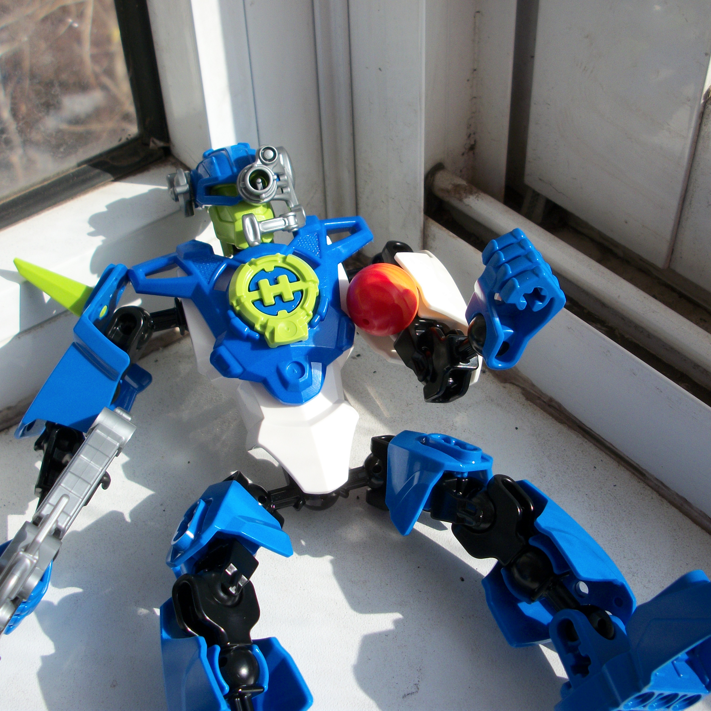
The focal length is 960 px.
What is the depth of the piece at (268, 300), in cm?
22.5
